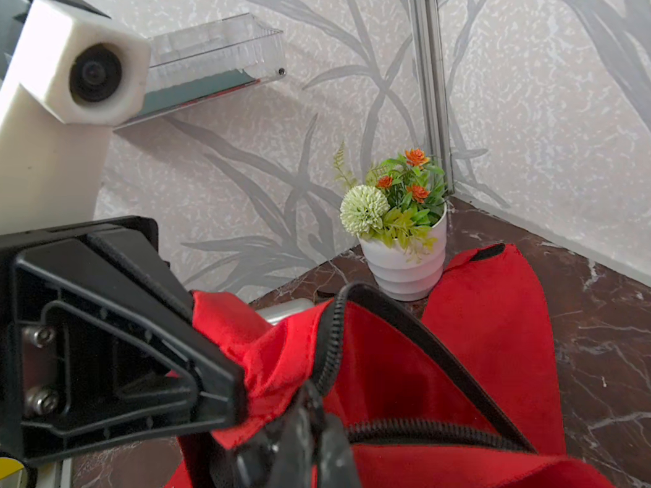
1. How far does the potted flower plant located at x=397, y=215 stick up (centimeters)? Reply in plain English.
The potted flower plant located at x=397, y=215 stands 17.8 cm high.
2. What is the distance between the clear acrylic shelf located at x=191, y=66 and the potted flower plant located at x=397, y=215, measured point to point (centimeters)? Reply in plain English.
The distance of the clear acrylic shelf located at x=191, y=66 from the potted flower plant located at x=397, y=215 is about 30.3 cm.
